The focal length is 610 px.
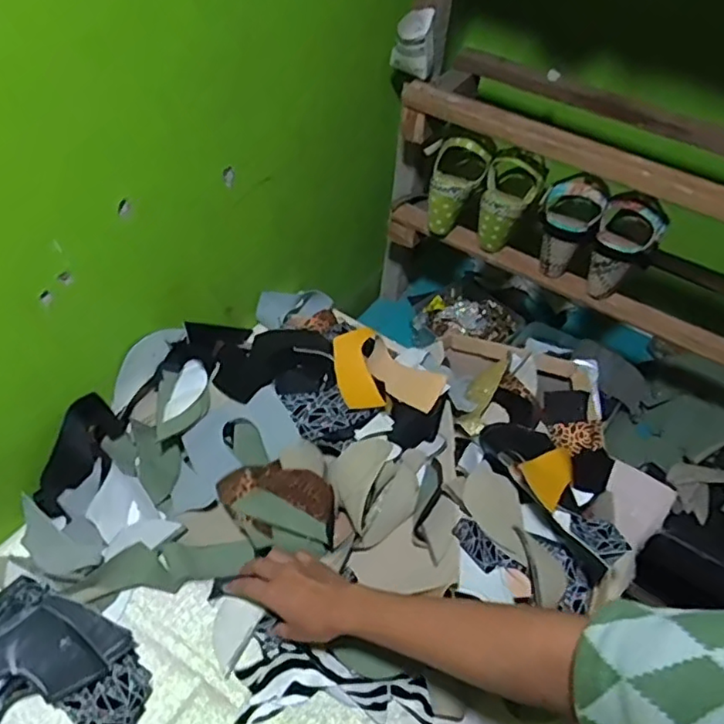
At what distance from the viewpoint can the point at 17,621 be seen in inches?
22.90

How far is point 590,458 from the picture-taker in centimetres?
68.4

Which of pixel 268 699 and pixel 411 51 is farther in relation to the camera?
pixel 411 51

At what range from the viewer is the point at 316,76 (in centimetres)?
80.7

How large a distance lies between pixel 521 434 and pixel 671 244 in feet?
1.78

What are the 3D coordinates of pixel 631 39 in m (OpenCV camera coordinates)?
(0.507, -0.605, 1.138)

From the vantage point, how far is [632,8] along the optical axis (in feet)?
3.45

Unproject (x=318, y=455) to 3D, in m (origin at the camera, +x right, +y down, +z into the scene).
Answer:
(-0.048, 0.103, 0.663)

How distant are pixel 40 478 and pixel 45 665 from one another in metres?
0.20

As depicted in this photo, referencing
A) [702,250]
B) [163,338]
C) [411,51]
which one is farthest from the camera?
[702,250]

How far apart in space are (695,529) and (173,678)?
75.5 centimetres

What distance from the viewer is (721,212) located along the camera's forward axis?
74.5 cm

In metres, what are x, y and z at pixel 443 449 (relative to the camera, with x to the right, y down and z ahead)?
(0.095, 0.102, 0.703)

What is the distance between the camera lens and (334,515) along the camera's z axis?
675mm

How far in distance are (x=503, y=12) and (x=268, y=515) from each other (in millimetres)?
1164

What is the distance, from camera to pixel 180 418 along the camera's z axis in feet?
2.31

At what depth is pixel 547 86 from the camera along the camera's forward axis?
0.93 meters

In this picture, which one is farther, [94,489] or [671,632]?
[94,489]

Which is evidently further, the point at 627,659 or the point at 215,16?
the point at 215,16

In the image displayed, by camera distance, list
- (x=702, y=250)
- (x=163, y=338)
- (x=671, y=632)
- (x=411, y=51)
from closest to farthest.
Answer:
(x=671, y=632)
(x=163, y=338)
(x=411, y=51)
(x=702, y=250)

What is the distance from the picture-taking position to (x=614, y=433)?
3.425ft

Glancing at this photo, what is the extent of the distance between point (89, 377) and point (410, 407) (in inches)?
14.41

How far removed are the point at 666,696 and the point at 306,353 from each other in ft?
1.75
